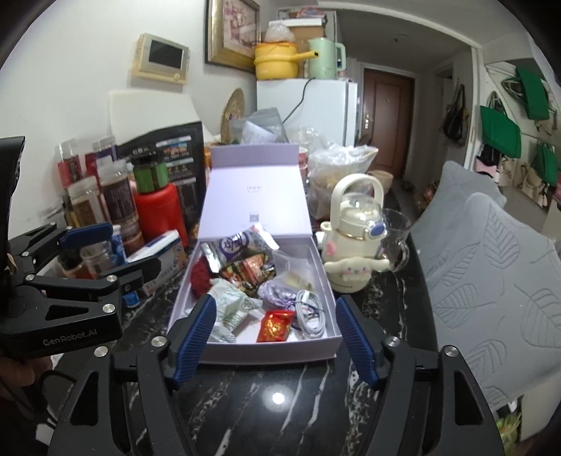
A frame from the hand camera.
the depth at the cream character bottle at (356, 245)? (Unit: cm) 30.0
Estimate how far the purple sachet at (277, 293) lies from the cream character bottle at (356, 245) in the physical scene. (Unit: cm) 13.8
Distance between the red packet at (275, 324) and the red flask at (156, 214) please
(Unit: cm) 30.6
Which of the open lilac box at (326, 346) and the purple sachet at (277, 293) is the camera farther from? purple sachet
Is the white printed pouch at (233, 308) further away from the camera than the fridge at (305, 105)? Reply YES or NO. NO
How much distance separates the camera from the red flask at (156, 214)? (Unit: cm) 38.1
